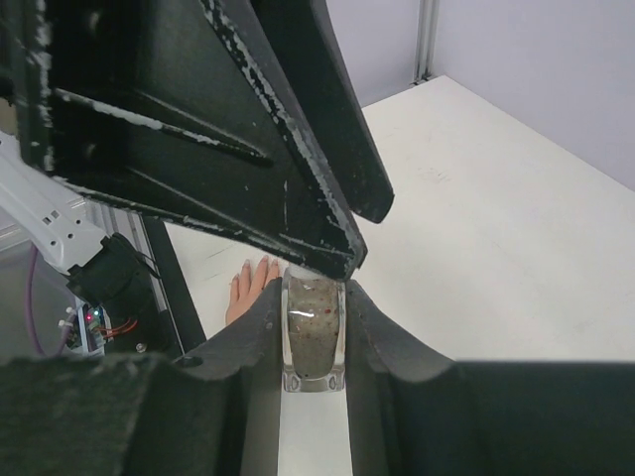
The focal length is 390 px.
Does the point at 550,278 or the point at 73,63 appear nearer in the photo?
the point at 73,63

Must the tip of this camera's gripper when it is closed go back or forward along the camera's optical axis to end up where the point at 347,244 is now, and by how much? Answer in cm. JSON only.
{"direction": "back", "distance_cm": 4.7}

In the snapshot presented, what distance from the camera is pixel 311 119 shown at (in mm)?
129

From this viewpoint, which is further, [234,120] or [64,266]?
[64,266]

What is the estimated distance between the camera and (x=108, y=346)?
0.543 meters

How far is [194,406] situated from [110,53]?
0.273 feet

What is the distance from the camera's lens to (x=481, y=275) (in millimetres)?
558

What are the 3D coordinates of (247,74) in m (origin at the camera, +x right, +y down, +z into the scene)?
(-0.016, -0.038, 0.088)

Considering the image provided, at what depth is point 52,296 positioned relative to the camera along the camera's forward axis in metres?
0.618

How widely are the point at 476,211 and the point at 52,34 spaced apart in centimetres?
63.6

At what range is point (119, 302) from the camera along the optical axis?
1.739 feet

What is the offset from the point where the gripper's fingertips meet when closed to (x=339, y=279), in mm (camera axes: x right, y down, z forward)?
(7, -7, -42)

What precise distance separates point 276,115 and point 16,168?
0.418m

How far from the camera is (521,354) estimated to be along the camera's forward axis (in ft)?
1.581

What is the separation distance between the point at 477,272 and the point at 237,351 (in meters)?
0.542

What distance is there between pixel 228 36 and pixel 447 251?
1.819ft

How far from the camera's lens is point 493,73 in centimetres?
77.1

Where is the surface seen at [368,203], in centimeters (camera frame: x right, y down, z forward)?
(1.8, -1.4, 13.7)

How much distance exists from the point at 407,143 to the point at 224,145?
0.712m

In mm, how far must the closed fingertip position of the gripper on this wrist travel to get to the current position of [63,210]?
402

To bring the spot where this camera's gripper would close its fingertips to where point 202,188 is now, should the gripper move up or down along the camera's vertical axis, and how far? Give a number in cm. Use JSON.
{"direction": "up", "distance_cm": 3.2}

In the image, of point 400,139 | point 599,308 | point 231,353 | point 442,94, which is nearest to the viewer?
point 231,353

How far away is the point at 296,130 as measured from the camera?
0.091 metres

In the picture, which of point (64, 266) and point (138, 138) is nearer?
point (138, 138)

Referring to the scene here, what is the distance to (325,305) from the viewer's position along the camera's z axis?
0.117 meters

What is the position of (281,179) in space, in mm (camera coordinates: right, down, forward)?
(-9, -16, 98)

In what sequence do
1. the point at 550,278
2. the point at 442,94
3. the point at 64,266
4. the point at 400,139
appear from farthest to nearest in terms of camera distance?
the point at 442,94 → the point at 400,139 → the point at 550,278 → the point at 64,266
